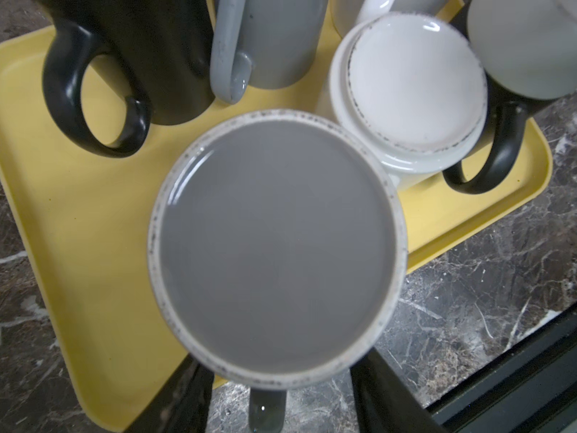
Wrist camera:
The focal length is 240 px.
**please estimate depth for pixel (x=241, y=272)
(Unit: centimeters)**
Approximately 6.9 cm

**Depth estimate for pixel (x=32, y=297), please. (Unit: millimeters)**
Approximately 163 mm

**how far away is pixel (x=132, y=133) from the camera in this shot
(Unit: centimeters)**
Approximately 15.7 cm

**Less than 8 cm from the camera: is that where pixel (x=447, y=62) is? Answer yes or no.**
No

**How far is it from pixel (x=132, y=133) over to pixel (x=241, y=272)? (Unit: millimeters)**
Approximately 142 mm

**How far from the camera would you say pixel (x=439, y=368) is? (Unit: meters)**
Approximately 0.185 m

